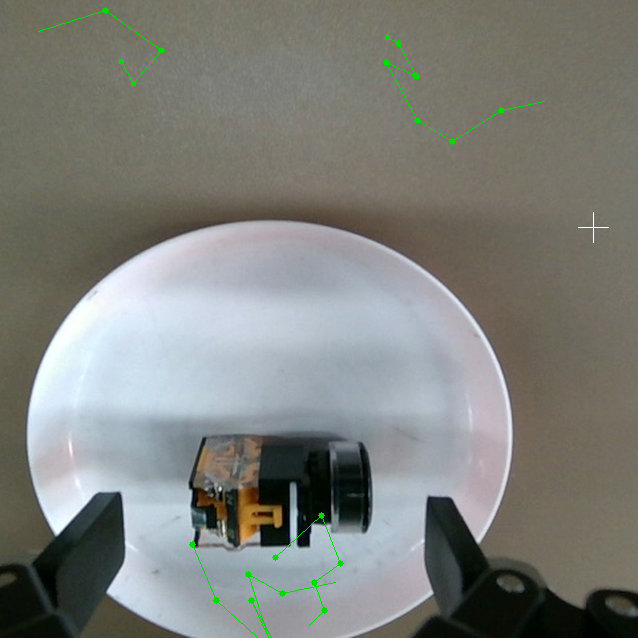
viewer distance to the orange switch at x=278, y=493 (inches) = 7
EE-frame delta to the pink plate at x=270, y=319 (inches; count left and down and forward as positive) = 0, -2, 2
